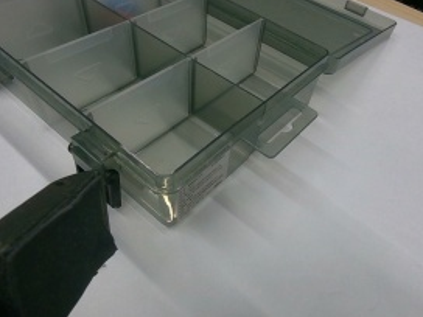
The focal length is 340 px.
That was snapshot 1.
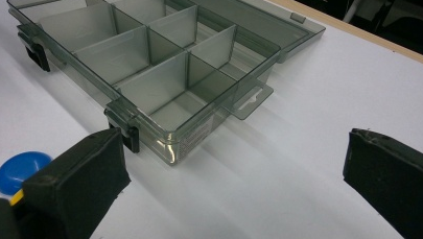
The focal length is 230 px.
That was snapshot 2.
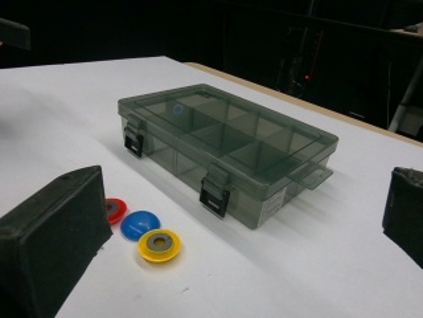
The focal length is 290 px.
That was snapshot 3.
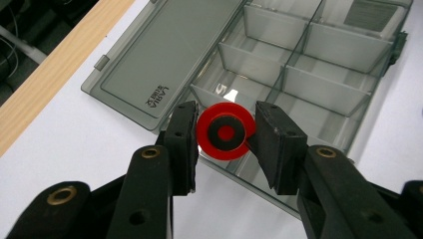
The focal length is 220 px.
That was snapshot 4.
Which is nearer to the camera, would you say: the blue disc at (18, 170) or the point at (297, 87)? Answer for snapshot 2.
the blue disc at (18, 170)

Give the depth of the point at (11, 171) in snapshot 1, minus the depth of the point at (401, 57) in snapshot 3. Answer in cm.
-137.7 cm

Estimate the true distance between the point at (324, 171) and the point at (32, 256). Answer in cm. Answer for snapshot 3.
~23.6 cm

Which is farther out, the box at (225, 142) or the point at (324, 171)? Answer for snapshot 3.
the box at (225, 142)

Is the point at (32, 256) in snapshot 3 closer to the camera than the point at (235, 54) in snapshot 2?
yes

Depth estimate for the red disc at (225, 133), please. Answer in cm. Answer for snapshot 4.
~9.5 cm

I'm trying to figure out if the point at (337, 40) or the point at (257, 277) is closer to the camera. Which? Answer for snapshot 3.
the point at (257, 277)

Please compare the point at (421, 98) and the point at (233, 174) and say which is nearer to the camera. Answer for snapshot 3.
the point at (233, 174)

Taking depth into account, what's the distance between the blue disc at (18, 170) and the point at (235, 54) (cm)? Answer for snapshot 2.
~19.3 cm

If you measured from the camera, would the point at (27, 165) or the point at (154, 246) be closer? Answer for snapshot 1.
the point at (154, 246)

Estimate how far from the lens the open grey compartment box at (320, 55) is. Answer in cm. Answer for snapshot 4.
~20.9 cm

